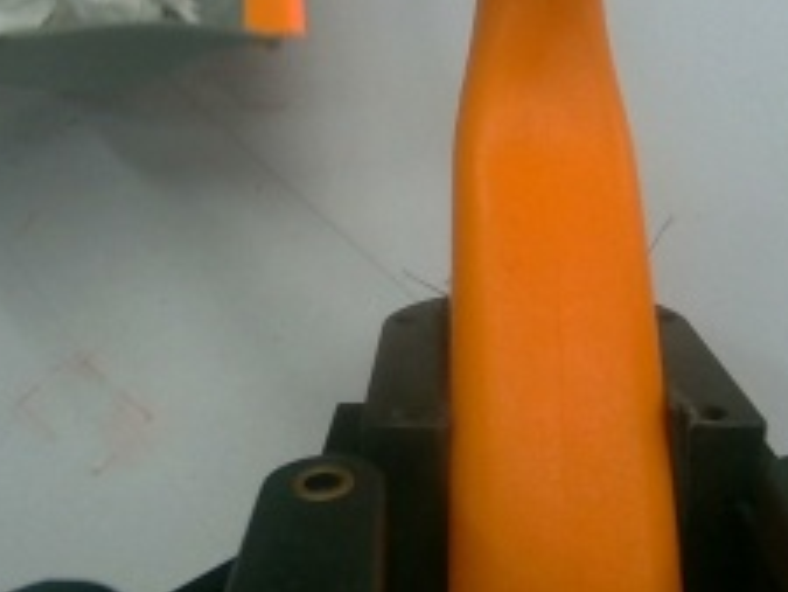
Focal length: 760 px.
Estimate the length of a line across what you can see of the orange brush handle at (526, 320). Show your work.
Physical size ≈ 2.2 cm
Opposite edges: (453, 323), (653, 315)
Apparent size = √((653 - 453)² + (323 - 315)²) = 200 px
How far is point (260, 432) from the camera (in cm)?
22.6
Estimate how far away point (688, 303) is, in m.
0.235
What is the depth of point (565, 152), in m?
0.092
